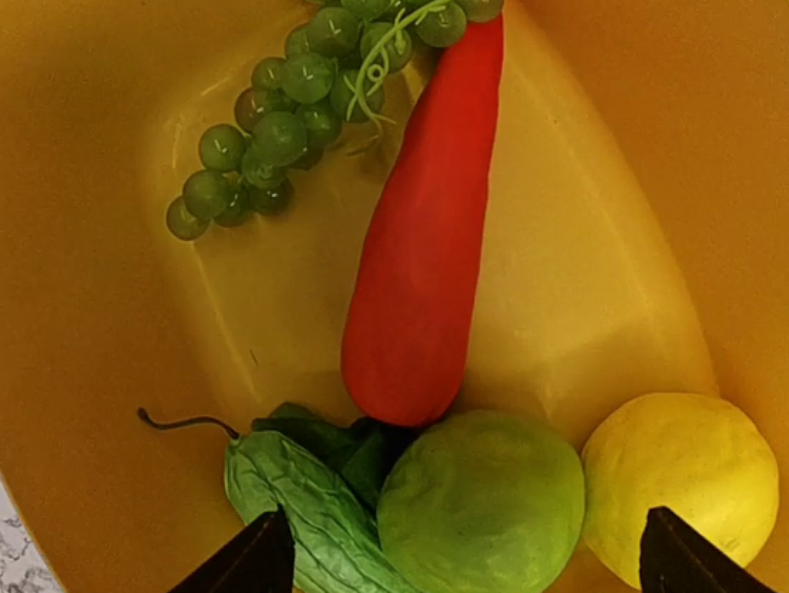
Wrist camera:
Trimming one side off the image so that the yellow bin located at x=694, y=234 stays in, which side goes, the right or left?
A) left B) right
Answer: A
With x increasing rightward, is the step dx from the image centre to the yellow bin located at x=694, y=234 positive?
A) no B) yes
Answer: B
